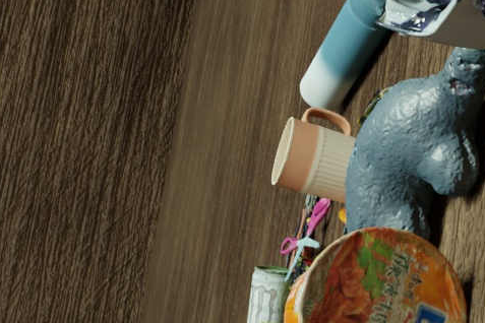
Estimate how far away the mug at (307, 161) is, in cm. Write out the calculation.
Edge pixels: (326, 109), (305, 194)
Real size ≈ 10.5 cm
Size in pixels = √((326 − 305)² + (194 − 109)²) = 88 px
Focal length ≈ 930 px
Depth = focal length × real size ÷ size in pixels = 930 × 10.5 ÷ 88 = 111.0 cm
